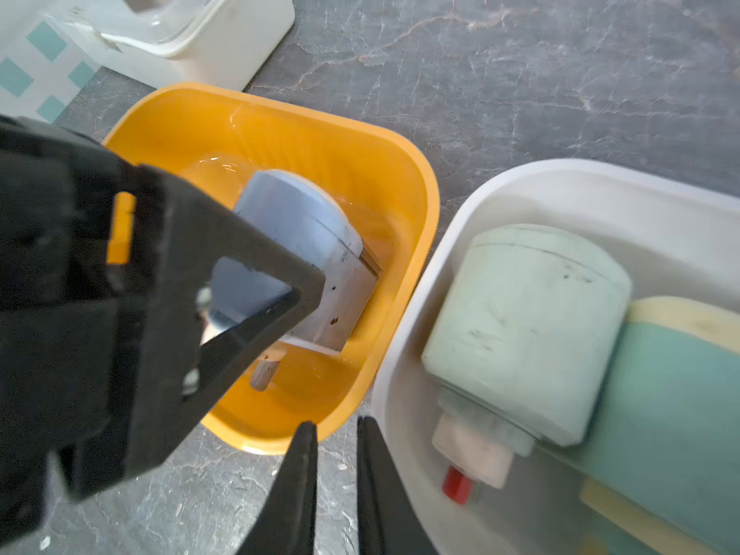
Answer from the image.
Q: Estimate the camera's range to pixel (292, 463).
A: About 7.8 centimeters
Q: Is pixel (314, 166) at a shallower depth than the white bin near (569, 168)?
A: No
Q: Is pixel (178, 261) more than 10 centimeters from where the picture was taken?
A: No
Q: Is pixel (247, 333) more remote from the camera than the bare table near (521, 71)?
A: No
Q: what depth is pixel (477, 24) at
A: About 27.7 centimeters
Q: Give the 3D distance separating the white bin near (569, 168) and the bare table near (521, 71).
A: About 14.2 centimeters
